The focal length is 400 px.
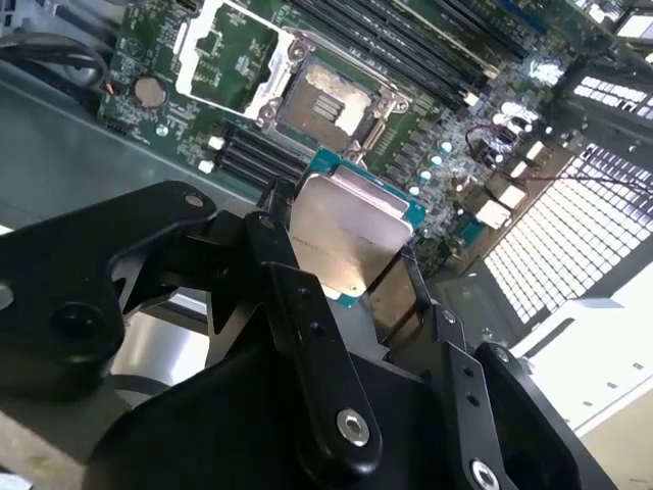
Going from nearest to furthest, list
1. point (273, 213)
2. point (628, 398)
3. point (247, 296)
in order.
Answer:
point (247, 296) → point (273, 213) → point (628, 398)

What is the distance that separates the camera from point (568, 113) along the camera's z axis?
0.285 m

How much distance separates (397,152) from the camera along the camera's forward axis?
312 mm

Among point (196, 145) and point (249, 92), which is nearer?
point (249, 92)

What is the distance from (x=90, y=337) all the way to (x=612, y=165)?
29.3 cm

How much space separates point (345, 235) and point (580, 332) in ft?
0.590

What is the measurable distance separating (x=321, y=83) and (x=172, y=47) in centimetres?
10.4

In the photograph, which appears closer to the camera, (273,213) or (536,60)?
(273,213)

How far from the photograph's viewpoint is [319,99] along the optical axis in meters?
0.289

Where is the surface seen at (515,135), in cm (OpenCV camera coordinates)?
(14.3, -8.2, 30.1)

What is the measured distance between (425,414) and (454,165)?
0.269m

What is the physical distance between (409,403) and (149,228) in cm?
6.6

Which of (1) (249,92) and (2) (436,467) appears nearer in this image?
(2) (436,467)

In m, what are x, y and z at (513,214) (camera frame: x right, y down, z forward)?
(0.146, -0.023, 0.311)

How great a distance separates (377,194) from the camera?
5.30 inches

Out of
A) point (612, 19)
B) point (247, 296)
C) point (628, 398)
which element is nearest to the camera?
point (247, 296)

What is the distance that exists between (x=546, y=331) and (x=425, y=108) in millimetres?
171

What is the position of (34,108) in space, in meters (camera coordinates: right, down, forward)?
(-0.204, -0.095, 0.279)

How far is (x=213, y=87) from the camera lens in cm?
28.6

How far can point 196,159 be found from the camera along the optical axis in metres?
0.313

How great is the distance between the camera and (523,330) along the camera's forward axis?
25.5cm

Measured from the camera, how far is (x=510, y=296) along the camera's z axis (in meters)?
0.280

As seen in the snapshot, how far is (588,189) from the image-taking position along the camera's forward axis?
0.849 feet
